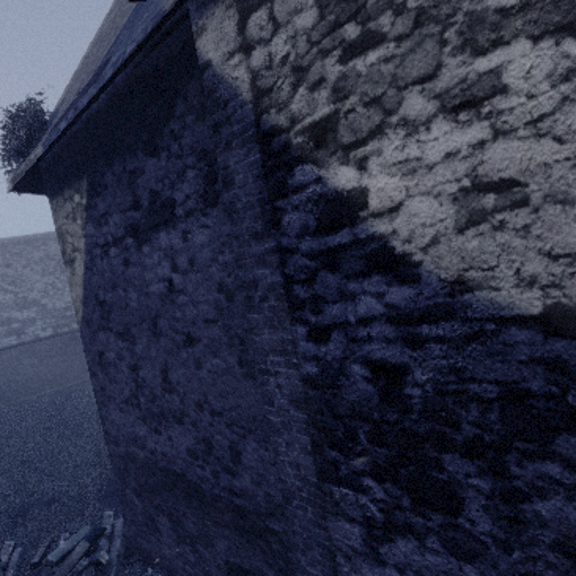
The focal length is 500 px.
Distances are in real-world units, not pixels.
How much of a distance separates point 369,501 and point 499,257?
5.38ft

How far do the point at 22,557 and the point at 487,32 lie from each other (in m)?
10.3

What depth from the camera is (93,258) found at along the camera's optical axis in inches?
287

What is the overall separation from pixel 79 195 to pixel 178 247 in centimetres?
282

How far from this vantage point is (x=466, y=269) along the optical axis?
2311 mm

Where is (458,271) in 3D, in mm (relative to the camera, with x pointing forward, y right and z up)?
(2339, 716, 59)

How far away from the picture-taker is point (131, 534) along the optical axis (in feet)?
28.3

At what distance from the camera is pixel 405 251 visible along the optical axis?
2518mm

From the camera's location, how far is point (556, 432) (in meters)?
2.16

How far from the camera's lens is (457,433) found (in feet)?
8.15

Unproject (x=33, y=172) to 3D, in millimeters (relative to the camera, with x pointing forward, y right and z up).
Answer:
(8351, -4437, 2005)

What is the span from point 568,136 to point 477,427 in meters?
1.24

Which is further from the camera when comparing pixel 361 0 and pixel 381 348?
pixel 381 348

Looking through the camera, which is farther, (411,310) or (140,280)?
(140,280)

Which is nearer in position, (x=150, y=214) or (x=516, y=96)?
(x=516, y=96)

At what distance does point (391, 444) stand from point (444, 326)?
0.78m

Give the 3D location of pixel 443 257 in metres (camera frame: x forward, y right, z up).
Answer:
(2.38, 0.66, 0.12)

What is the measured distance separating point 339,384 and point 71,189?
604 cm

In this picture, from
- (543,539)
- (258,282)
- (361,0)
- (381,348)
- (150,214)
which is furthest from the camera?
(150,214)

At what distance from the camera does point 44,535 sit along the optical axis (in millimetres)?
9123

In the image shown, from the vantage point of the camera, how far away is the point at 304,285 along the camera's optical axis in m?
3.07

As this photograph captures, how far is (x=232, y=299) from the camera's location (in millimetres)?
4845

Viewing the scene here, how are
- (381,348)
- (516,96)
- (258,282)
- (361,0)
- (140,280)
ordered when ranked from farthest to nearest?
1. (140,280)
2. (258,282)
3. (381,348)
4. (361,0)
5. (516,96)
